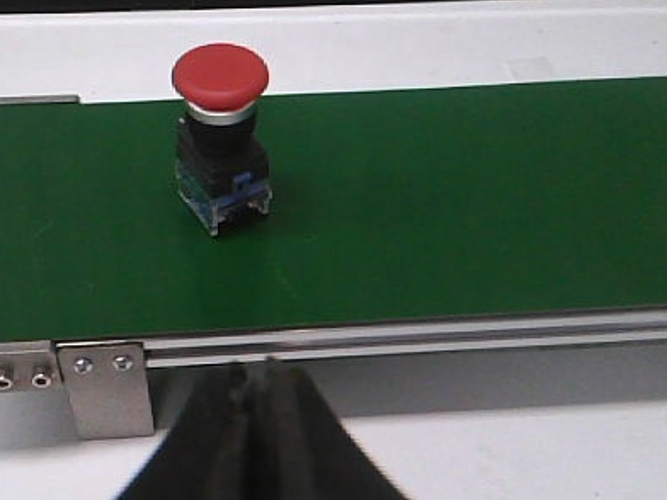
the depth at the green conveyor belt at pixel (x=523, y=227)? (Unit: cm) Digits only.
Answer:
37.7
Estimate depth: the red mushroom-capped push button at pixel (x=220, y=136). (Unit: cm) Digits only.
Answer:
32.5
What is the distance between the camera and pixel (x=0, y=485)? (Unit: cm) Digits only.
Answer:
34.7
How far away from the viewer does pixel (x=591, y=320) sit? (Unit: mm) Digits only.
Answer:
350
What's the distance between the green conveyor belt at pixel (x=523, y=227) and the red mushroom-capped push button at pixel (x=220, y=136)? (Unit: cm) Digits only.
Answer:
14.2
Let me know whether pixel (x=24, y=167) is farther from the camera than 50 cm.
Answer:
no
